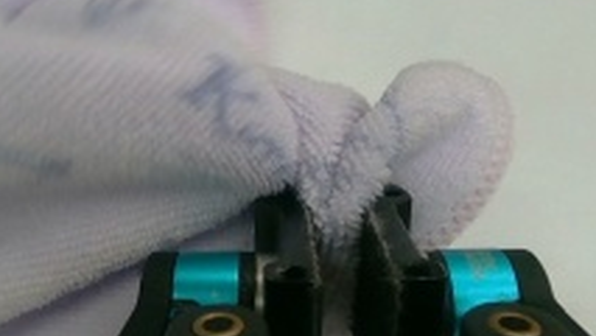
Need depth of point (563,74) from the camera. Give it in centimetres. Roughly is fine. Digits only. -> 23
I want to know how far point (107,194) is from the camera. Give it in centimetres. Roughly is fine. Digits only. -> 12
I want to know how far the towel at (23,138) is from the camera. Give it in centimetres. Roughly is fine. Digits only. -> 12
Compute the depth of point (300,51) in camera coordinates. Give it in centimetres. Roughly is fine. Digits only. -> 21
Tell me how far into the scene point (552,23) sits, measured from the camera. Give it in centimetres. Roughly is fine. Digits only. -> 24
If I'm looking through this camera, how far away is point (12,138), in centimetres? Roughly is fine. Digits only. -> 12
Find the distance between point (393,102) and the camera. Give it in centimetres. Roughly is fine. Digits only. -> 11
